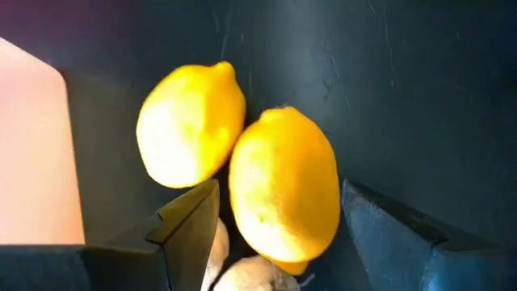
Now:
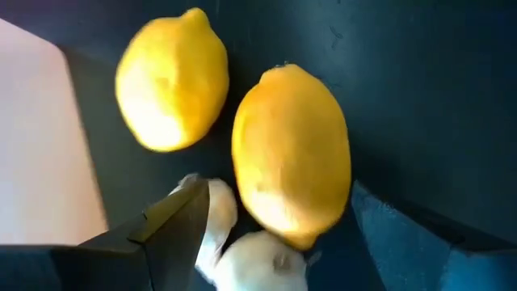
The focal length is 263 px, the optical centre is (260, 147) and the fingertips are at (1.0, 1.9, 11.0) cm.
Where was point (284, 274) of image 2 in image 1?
out of view
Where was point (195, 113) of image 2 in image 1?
[212, 156]
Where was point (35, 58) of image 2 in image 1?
[36, 83]
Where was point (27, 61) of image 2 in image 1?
[28, 84]
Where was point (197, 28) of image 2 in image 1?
[225, 80]
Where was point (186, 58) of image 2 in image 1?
[212, 107]
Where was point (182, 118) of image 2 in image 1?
[200, 159]
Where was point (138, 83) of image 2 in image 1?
[162, 124]
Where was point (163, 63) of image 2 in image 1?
[191, 109]
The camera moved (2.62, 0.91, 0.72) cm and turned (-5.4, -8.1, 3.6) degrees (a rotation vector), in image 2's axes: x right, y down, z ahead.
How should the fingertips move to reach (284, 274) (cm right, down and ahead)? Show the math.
In image 1: out of view, so can't triangulate
Estimated depth: about 12.5 cm
Right of the camera = (x - centre x) * depth / focal length = (284 - 260) * 12.5 / 263 = 1.1 cm
Down from the camera = (y - centre y) * depth / focal length = (274 - 147) * 12.5 / 263 = 6.0 cm
Offset = (right, down, depth) - fingertips = (1.1, 6.0, 12.5) - (1.0, 1.9, 11.0) = (0.1, 4.1, 1.5) cm
Between the fingers? no
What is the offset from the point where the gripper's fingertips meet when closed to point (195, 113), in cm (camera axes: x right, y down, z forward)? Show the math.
In image 1: (212, 156)
Lens distortion: small
Corrected for the turn = (212, 156) rotated by (5.4, 8.1, -3.6) degrees = (250, 133)
Shift in x = 250 - 195 = 55 px
Pixels from centre = 250 - 260 = -10 px
Depth = (focal length * move right - pixels from centre * move ahead) / shift = (263 * 2.62 - (-10) * 0.72) / 55 = (689.06 - (-7.2)) / 55 = 696.26 / 55 = 12.7 cm
Right of the camera = (x - centre x) * depth / focal length = (195 - 260) * 12.7 / 263 = -3.1 cm
Down from the camera = (y - centre y) * depth / focal length = (113 - 147) * 12.7 / 263 = -1.6 cm
Offset = (right, down, depth) - fingertips = (-3.1, -1.6, 12.7) - (1.0, 1.9, 11.0) = (-4.1, -3.5, 1.7) cm
Between the fingers? no
